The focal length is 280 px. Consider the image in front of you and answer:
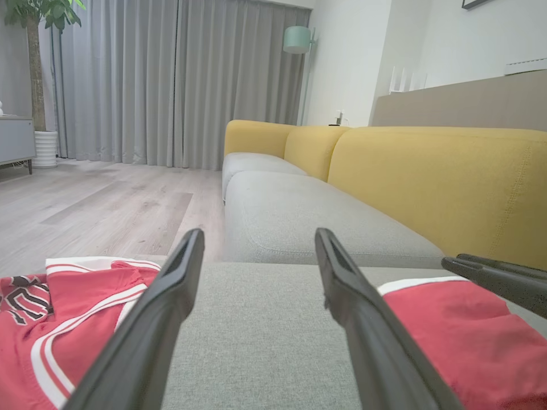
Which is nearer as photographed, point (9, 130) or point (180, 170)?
point (9, 130)

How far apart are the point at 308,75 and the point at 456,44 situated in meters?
2.06

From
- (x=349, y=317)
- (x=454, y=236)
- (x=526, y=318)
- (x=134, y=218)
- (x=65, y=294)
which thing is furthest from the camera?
(x=134, y=218)

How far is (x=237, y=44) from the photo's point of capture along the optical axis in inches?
137.38

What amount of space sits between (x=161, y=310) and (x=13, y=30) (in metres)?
3.81

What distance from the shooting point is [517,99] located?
39.09 inches

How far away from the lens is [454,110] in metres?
1.26

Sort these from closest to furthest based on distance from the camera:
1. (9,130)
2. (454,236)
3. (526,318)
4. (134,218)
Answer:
(526,318), (454,236), (134,218), (9,130)

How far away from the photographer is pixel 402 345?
0.199 feet

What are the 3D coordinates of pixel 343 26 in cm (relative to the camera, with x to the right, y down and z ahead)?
(62.8, -161.4, 257.3)

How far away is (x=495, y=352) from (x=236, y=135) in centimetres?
282.9

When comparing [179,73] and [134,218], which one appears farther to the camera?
[179,73]

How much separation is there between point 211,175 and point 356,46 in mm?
2011

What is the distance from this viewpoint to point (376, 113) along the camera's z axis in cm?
190.0

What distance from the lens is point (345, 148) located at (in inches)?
63.06

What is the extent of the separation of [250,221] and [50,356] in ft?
2.08

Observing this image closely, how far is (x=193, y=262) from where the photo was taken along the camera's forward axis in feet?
0.28

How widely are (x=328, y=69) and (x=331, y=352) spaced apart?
2.99 meters

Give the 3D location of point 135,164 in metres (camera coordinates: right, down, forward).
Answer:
(-1.812, -0.539, 3.581)

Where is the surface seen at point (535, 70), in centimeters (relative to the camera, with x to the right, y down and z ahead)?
(89.9, -46.3, 96.6)

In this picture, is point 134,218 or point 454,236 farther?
point 134,218

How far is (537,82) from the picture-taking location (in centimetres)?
93.2

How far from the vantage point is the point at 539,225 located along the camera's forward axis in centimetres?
69.2
